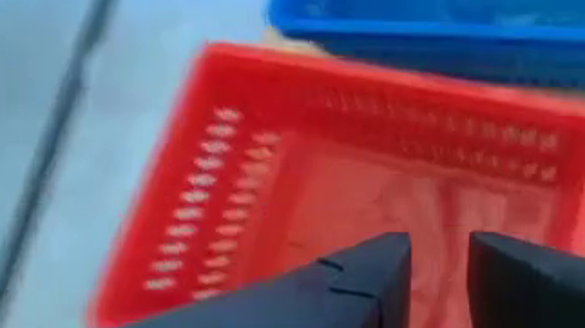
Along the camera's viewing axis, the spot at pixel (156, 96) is 169 centimetres out.
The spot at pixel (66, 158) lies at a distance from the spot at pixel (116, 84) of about 25 centimetres.
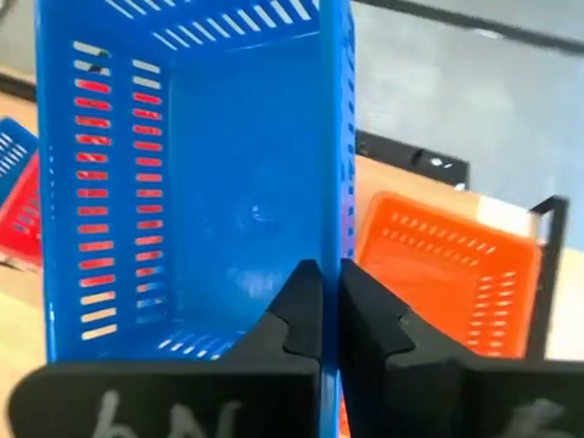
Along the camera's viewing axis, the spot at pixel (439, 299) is 31 centimetres out.
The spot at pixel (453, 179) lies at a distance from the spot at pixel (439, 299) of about 66 centimetres.
